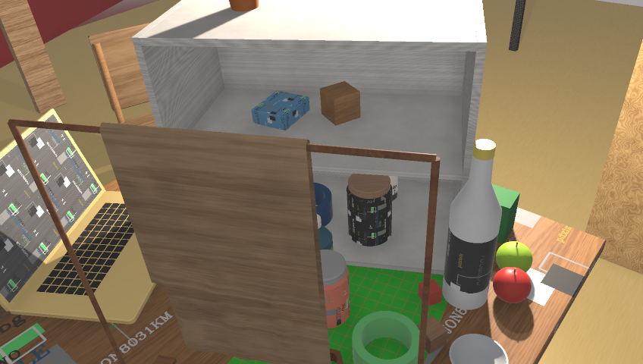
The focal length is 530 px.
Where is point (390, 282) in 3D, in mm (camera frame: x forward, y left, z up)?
(942, -123, -180)

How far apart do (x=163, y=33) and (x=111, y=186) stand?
0.57m

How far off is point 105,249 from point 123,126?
66.2cm

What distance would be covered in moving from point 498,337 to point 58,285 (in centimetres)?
78.1

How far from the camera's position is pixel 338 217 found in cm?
108.1

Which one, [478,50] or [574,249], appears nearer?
[478,50]

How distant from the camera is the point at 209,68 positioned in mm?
1045

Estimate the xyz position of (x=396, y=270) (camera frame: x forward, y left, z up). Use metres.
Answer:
(0.965, -0.138, -0.162)

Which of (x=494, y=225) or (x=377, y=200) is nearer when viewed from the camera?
(x=494, y=225)

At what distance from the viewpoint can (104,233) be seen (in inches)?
42.80

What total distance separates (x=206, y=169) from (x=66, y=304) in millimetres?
631

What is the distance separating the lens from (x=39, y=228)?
1.02 metres

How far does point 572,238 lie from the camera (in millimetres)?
1004

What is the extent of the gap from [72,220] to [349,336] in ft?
2.11

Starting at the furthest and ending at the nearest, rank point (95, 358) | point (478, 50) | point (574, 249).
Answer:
1. point (574, 249)
2. point (95, 358)
3. point (478, 50)

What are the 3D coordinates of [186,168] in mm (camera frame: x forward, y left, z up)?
(468, 120, 12)

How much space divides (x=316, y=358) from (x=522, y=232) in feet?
1.92

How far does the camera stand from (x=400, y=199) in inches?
43.91

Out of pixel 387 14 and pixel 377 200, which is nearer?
pixel 387 14

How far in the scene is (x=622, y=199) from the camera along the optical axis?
1.92 meters

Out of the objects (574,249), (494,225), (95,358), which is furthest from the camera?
(574,249)

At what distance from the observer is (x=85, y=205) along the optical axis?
3.758 feet

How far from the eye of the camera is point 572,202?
2.39 metres
